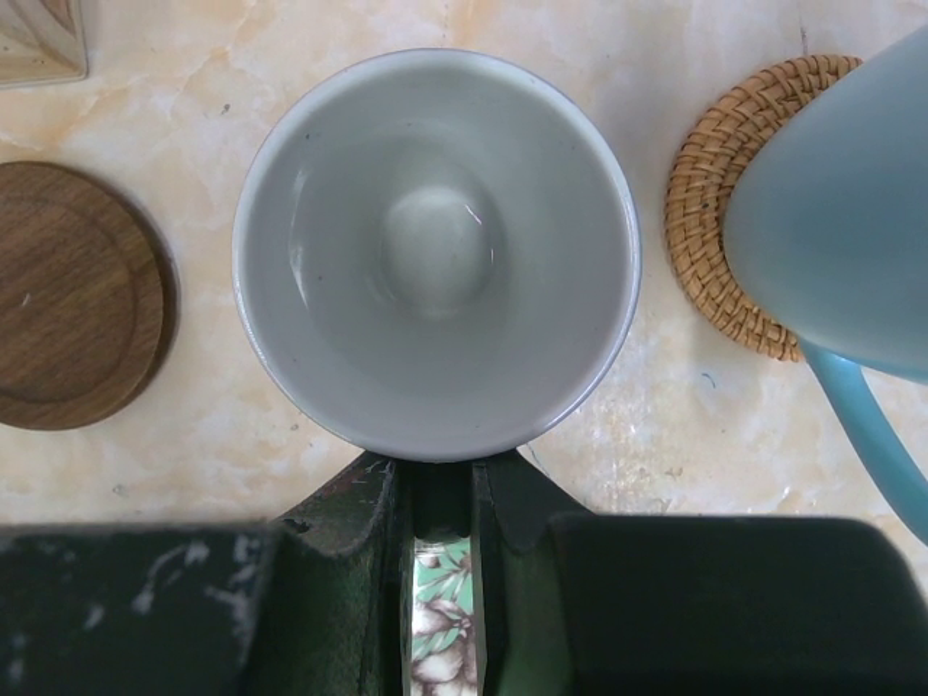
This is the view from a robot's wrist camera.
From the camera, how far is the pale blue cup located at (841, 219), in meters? It's 0.118 m away.
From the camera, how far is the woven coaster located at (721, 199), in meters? It's 0.185 m away.
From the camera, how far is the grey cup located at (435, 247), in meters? It's 0.136 m away.
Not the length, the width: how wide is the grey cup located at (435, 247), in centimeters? I'd say 7.1 cm.
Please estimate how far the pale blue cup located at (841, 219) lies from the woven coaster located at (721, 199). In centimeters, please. Somewhere around 7.0 cm.
